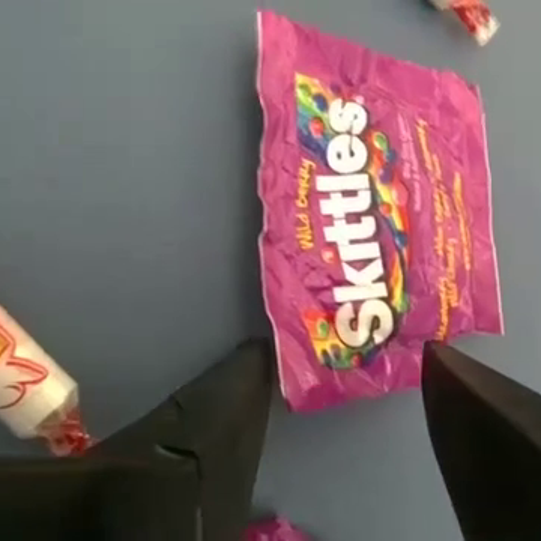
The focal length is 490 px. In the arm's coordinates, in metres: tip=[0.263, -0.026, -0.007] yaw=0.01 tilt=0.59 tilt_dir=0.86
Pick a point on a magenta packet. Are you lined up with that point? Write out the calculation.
Magenta packet: pixel (377, 253)
Going straight down, the gripper lands at: (349, 356)
Gap right in the picture: about 0.008 m
Gap up in the picture: about 0.023 m
Picture right, in the arm's axes = (cos(yaw), sin(yaw)) = (cos(0.01), sin(0.01)) = (1.000, 0.010)
Picture up, in the arm's axes = (-sin(yaw), cos(yaw)) = (-0.010, 1.000)
Move = gap right * picture right + gap up * picture up = 0.008 * (1.000, 0.010) + 0.023 * (-0.010, 1.000) = (0.008, 0.023) m
New position = tip + move = (0.263, -0.026) + (0.008, 0.023) = (0.271, -0.003) m
Distance to move = sqrt(0.008^2 + 0.023^2) = 0.024 m
Lined up (within 0.02 m)? 0.024 >= 0.02, so no
